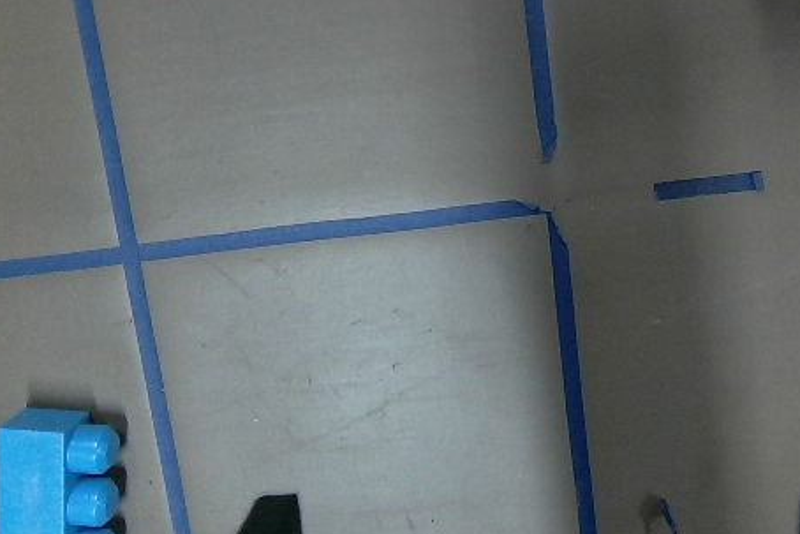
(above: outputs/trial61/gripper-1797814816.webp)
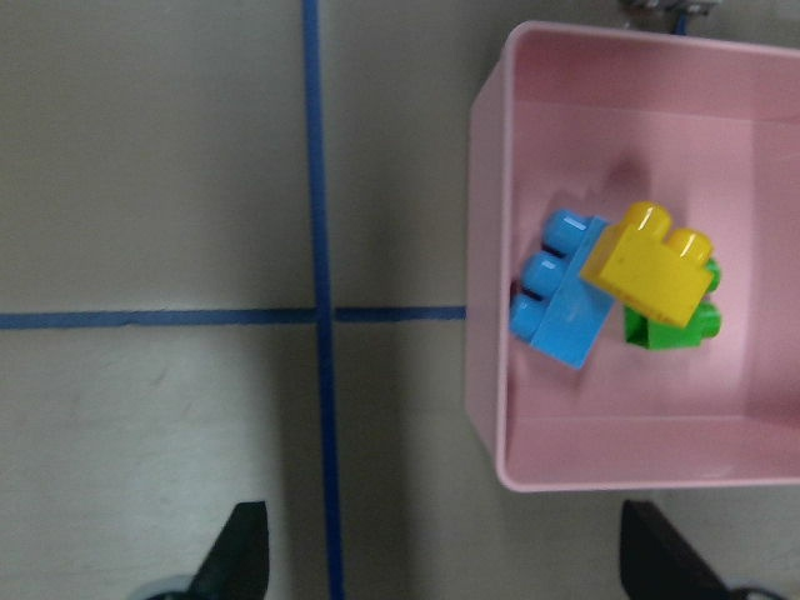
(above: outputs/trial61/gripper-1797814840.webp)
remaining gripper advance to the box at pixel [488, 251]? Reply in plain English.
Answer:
About 18.0 cm, forward only.
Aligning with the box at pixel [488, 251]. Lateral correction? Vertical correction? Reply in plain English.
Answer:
Translate 3.5 cm to the right and 6.6 cm up.
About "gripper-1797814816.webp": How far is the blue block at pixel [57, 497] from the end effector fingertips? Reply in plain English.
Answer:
The fingertips are 39.7 cm from the blue block at pixel [57, 497].
